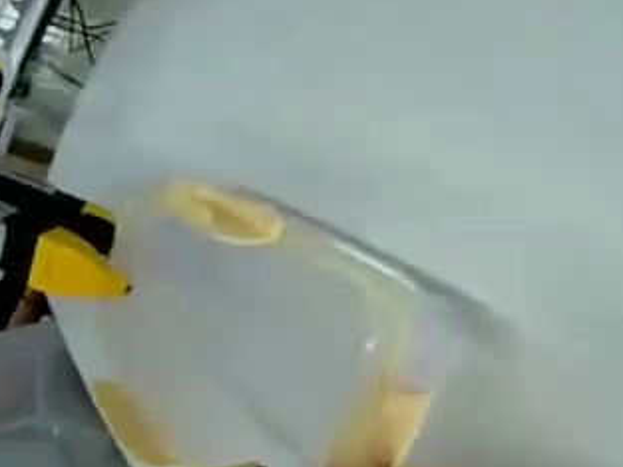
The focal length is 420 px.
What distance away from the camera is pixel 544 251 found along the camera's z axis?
152mm

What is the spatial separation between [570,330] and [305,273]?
13.5cm

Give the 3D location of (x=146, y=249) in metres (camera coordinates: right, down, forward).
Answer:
(-0.139, 0.011, 0.337)

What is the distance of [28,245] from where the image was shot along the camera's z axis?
161mm

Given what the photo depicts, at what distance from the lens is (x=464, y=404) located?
0.511ft

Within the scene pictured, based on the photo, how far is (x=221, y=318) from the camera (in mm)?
257

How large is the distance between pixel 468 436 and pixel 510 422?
1.9 cm

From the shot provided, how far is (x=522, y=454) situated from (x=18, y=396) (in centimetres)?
47.8

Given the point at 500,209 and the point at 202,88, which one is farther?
the point at 202,88

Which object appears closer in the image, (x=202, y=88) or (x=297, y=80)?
(x=297, y=80)

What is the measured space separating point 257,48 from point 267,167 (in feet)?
0.376

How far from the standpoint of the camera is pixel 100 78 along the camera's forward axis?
57.7 centimetres

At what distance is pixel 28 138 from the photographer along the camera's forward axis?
1.737m

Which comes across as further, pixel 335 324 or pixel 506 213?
pixel 335 324

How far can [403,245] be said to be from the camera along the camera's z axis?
0.193 m

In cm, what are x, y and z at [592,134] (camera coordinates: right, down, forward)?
(11.9, -4.7, 14.8)

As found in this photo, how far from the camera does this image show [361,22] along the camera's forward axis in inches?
9.70

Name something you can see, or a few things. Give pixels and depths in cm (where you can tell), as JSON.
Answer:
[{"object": "yellow latch", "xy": [359, 460]}, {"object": "container", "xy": [243, 340], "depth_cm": 24.1}]
